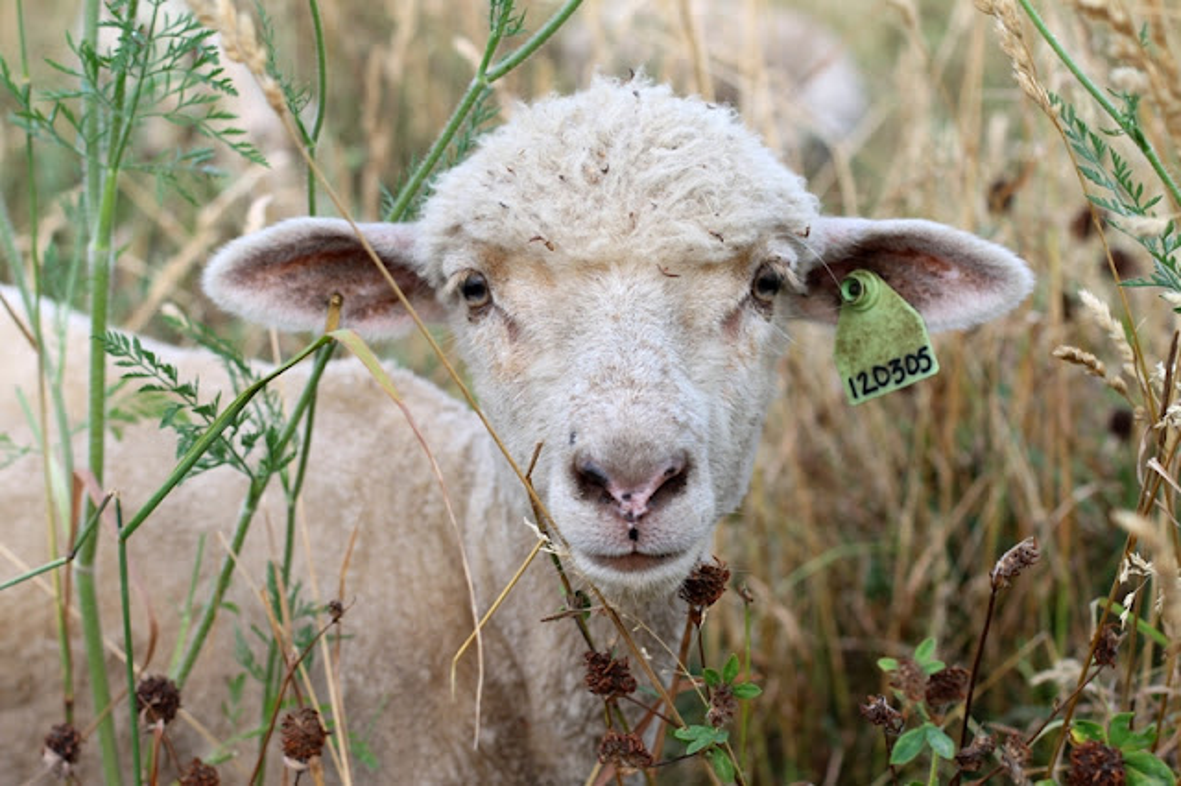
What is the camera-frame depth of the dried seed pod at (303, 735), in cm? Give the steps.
Opposite edges: (303, 707), (303, 770)
Actual size across the line of sight ≈ 2.6 cm
Size in pixels = 770 − 707 = 63 px
Focal length ≈ 3040 px
Depth = focal length × actual size ÷ size in pixels = 3040 × 2.6 ÷ 63 = 125.5 cm
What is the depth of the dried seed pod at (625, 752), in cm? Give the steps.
Opposite edges: (597, 747), (653, 758)
Actual size across the line of sight ≈ 2.3 cm
Size in pixels = √((653 − 597)² + (758 − 747)²) = 57 px
Depth = focal length × actual size ÷ size in pixels = 3040 × 2.3 ÷ 57 = 122.7 cm
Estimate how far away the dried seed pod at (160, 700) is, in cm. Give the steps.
Opposite edges: (154, 674), (154, 724)
Actual size across the line of sight ≈ 2.1 cm
Size in pixels = 724 − 674 = 50 px
Depth = focal length × actual size ÷ size in pixels = 3040 × 2.1 ÷ 50 = 127.7 cm
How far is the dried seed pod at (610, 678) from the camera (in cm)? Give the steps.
Opposite edges: (584, 679), (636, 679)
Actual size across the line of sight ≈ 2.2 cm
Size in pixels = 636 − 584 = 52 px
Depth = focal length × actual size ÷ size in pixels = 3040 × 2.2 ÷ 52 = 128.6 cm
